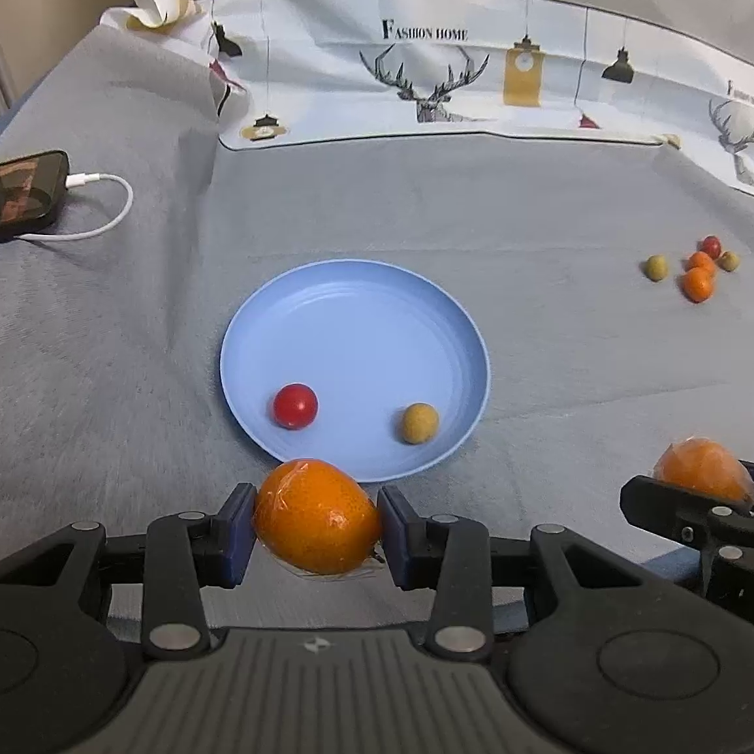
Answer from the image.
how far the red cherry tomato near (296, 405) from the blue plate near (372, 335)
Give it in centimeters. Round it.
about 10 centimeters
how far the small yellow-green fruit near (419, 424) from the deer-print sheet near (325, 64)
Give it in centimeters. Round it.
about 54 centimeters
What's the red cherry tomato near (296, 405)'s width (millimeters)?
about 31 millimeters
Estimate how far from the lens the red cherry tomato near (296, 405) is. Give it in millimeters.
about 333 millimeters
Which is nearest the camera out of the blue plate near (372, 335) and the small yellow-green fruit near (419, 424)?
the small yellow-green fruit
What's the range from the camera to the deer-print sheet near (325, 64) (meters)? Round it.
about 0.58 meters
